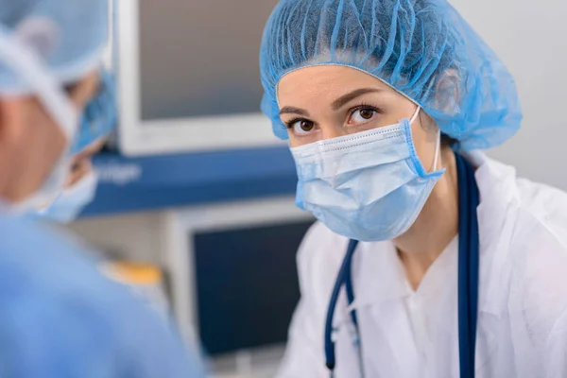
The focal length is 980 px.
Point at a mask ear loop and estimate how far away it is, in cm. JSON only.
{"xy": [437, 143], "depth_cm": 93.7}
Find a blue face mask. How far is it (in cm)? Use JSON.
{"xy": [365, 182], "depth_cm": 91.6}
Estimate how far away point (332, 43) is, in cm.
90.1
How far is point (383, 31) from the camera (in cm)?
89.5
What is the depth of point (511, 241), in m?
0.943
